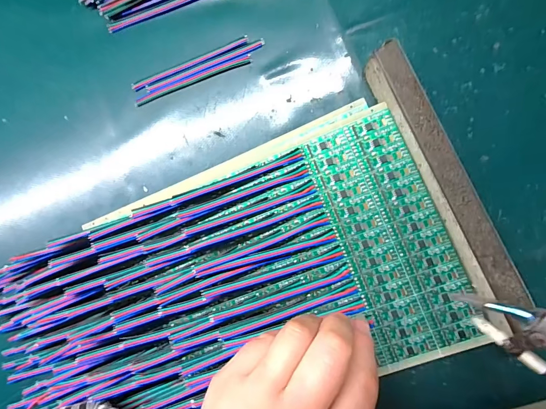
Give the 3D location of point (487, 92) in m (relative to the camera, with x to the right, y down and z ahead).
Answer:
(0.145, -0.077, 0.236)

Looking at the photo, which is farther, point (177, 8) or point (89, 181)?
point (89, 181)

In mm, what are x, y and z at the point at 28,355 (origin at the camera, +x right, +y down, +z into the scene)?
(-186, 115, 223)

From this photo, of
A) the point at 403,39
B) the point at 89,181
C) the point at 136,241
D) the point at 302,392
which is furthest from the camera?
the point at 89,181

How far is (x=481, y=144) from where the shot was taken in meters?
0.234

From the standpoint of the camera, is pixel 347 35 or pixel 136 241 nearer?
pixel 136 241

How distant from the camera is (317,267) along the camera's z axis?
8.64 inches

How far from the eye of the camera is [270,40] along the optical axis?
0.798 feet

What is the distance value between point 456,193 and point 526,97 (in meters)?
0.097

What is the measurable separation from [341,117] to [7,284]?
0.919 ft

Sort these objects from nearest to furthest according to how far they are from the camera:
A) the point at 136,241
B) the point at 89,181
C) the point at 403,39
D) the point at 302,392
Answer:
the point at 302,392 < the point at 136,241 < the point at 403,39 < the point at 89,181

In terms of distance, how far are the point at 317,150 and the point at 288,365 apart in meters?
0.136

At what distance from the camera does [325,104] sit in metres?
0.239

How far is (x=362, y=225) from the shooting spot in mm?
220

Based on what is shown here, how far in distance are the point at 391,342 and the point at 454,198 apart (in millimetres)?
99

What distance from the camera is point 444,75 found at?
23.8 centimetres

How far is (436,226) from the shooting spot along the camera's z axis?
0.712ft

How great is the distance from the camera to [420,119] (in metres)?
0.207

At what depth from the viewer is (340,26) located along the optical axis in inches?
9.57

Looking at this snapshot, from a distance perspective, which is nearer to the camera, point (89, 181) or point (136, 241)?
point (136, 241)

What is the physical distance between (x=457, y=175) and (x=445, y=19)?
0.396ft

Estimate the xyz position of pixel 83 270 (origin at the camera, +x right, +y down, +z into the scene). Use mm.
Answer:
(-135, 47, 213)

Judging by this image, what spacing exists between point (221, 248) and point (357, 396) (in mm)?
118
